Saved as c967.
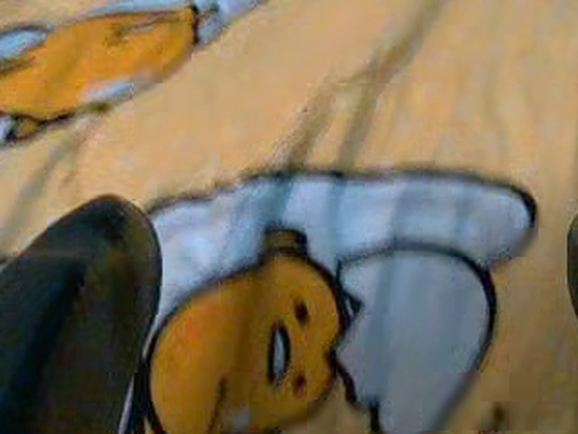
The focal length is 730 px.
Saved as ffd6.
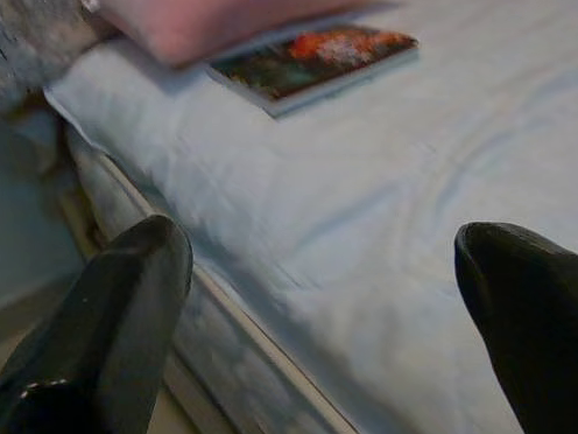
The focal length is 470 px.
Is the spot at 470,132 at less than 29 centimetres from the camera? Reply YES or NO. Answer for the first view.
NO

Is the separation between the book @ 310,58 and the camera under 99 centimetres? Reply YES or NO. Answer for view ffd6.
YES

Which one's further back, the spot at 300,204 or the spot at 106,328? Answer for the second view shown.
the spot at 300,204

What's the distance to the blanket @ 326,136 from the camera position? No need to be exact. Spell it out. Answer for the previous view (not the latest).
thirty-seven centimetres

